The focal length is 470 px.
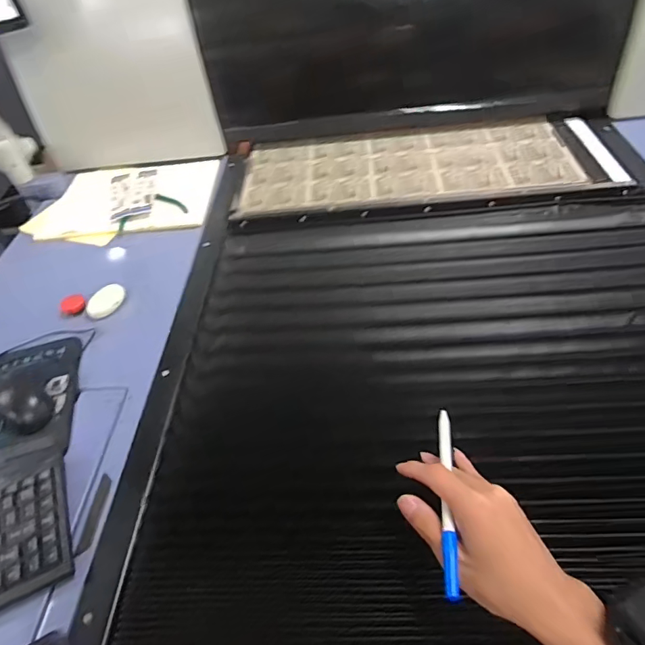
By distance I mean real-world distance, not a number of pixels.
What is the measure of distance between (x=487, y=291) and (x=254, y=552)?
18.42 inches

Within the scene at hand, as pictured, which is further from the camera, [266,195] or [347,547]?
[266,195]

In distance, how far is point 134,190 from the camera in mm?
947

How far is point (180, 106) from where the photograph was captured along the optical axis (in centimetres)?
94.0

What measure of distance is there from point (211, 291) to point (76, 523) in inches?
14.40

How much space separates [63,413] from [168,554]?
0.812 ft

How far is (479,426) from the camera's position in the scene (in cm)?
52.0

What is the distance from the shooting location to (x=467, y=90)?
179.5cm

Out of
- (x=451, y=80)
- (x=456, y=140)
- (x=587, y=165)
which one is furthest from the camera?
(x=451, y=80)

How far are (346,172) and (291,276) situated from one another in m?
0.300

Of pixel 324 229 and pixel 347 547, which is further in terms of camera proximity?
pixel 324 229

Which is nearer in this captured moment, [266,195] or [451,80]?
[266,195]

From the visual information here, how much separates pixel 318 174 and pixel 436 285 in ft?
1.232

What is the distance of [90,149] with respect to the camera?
0.933m

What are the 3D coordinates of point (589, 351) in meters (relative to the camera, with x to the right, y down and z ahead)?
(0.331, 0.036, 0.585)

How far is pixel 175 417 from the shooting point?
22.68 inches

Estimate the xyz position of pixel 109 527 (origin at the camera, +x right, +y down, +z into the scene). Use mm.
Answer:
(-217, 209, 483)

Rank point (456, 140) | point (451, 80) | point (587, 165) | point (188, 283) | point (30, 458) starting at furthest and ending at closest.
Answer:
point (451, 80), point (456, 140), point (587, 165), point (188, 283), point (30, 458)

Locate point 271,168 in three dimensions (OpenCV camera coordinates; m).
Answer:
(-0.105, -0.317, 0.975)

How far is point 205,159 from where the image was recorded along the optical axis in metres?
1.003

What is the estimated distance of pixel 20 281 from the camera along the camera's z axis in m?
0.802

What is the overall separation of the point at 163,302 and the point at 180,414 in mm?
214

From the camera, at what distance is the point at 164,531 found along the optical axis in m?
0.482
